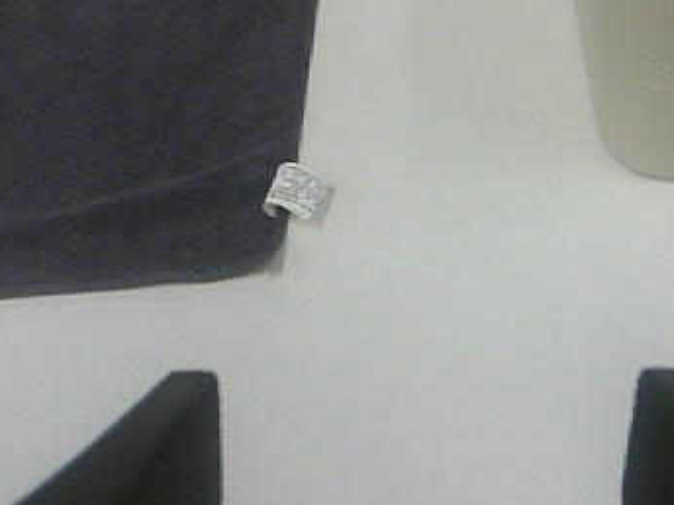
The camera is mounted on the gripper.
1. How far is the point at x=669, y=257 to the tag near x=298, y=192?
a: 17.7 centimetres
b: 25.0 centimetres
a
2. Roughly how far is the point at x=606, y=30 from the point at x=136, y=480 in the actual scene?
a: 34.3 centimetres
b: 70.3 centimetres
a
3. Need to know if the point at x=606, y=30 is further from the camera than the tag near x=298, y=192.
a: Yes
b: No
b
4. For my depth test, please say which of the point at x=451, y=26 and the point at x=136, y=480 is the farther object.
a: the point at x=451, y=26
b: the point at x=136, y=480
a
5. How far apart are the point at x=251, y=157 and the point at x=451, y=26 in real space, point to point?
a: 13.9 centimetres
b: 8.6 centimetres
a
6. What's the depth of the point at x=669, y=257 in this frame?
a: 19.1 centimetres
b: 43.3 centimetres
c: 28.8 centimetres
b
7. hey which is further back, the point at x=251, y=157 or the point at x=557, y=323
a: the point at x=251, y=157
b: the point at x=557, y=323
a
